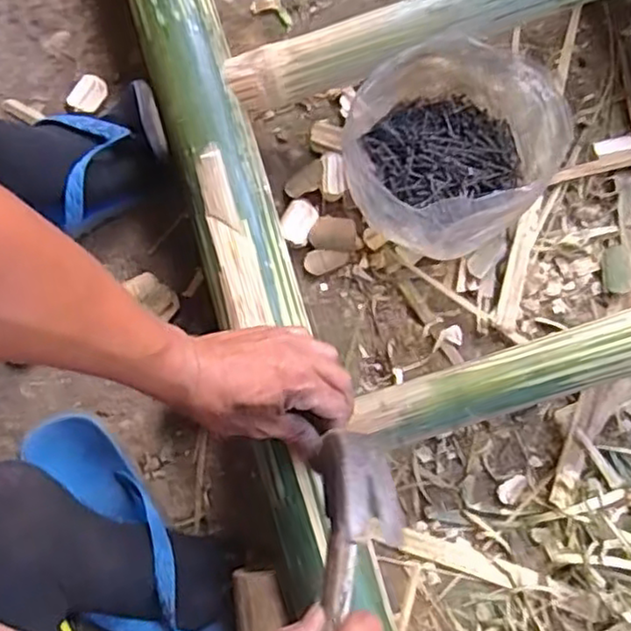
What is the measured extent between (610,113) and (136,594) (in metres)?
0.60

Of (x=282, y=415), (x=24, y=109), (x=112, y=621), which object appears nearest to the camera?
(x=282, y=415)

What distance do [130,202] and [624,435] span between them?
48.7cm

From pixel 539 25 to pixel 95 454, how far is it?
57.4 cm

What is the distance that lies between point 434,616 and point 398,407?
0.647 ft

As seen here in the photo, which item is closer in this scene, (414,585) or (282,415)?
(282,415)

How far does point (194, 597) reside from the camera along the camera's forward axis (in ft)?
1.88

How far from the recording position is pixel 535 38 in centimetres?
64.9

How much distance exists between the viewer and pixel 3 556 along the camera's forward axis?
48.4 cm

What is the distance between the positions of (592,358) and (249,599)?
1.064 feet

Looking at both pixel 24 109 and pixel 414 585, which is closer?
pixel 414 585

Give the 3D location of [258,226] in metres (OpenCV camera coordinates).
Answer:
(-0.045, -0.071, 0.535)

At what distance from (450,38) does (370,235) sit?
18.0 centimetres

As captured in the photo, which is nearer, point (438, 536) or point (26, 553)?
point (26, 553)

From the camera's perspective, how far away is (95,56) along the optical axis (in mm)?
653

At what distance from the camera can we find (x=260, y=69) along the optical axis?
558 millimetres

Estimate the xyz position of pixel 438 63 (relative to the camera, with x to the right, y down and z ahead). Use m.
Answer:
(0.111, -0.227, 0.599)

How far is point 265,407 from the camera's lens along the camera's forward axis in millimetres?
452

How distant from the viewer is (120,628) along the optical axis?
55.9 centimetres

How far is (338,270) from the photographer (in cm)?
62.2

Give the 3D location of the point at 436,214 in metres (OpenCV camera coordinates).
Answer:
(0.093, -0.078, 0.517)

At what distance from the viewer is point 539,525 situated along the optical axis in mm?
574

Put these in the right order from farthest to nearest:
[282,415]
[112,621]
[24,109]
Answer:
1. [24,109]
2. [112,621]
3. [282,415]
